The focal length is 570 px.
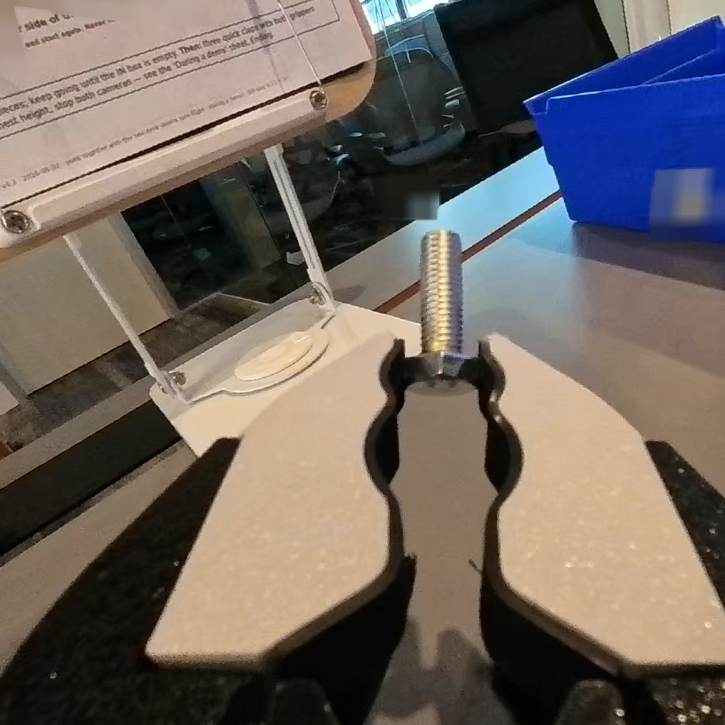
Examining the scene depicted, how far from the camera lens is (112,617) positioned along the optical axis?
71 millimetres

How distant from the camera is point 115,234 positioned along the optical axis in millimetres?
3669

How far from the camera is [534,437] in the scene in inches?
3.61

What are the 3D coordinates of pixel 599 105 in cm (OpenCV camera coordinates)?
(16.1, -17.1, 37.0)

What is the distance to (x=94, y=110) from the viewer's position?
34.7cm

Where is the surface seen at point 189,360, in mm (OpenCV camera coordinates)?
(-149, 0, 543)

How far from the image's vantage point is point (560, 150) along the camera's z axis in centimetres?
43.3

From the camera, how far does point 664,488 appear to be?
79 mm

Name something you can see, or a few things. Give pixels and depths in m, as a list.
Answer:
- threaded steel bolt (440, 291): 0.128 m

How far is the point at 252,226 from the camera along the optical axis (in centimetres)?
369.2

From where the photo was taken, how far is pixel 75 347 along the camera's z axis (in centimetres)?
366.0
